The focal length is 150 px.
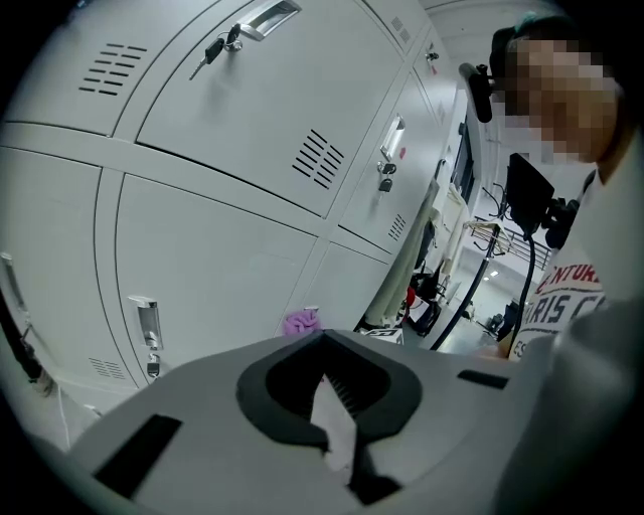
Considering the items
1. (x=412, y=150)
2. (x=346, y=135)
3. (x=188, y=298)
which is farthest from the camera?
(x=412, y=150)

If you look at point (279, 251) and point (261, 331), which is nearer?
point (279, 251)

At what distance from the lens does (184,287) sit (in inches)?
6.03

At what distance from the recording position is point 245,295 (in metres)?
0.212

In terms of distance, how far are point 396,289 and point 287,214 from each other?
0.887 metres

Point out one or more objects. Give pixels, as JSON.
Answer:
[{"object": "key", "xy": [384, 179]}]

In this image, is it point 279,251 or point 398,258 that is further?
point 398,258

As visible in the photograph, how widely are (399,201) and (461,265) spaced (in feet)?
20.819

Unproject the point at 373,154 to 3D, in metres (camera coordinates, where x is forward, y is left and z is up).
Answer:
(0.239, -0.093, 0.188)

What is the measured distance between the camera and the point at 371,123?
0.678 feet

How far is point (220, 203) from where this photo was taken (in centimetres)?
14.7

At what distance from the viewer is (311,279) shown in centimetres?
28.0

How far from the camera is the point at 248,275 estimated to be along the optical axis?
202 mm

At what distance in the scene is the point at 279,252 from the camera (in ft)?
0.716

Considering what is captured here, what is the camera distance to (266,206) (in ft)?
0.588

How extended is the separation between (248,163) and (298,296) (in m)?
0.227

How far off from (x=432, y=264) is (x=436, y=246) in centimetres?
14.9

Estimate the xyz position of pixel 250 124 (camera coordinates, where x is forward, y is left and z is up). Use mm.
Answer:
(126, 80, 146)
